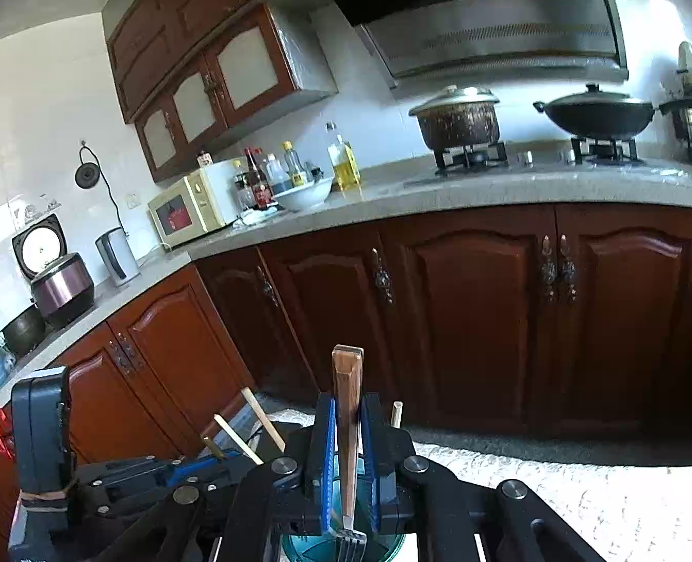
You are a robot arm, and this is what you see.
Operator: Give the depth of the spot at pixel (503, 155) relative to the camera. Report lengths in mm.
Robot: Approx. 755 millimeters.
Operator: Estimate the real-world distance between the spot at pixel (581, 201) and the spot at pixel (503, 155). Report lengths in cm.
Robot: Approx. 33.7 centimeters.
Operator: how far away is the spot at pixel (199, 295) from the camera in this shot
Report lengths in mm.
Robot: Approx. 1163 millimeters.
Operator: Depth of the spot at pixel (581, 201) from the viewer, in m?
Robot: Approx. 0.476 meters.
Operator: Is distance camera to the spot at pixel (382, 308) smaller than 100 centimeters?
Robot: Yes.
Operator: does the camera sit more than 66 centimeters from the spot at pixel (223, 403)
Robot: Yes.
